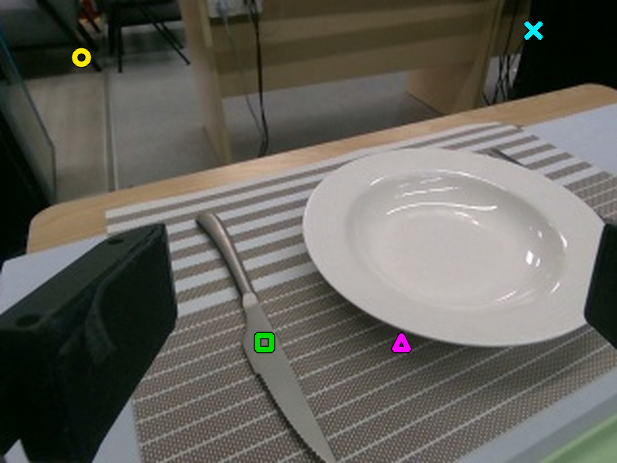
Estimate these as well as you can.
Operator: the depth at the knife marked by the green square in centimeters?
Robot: about 26 centimeters
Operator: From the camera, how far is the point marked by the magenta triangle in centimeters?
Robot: about 26 centimeters
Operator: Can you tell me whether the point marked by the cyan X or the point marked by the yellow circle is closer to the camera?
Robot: the point marked by the cyan X
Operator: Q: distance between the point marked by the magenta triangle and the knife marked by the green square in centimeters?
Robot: about 8 centimeters
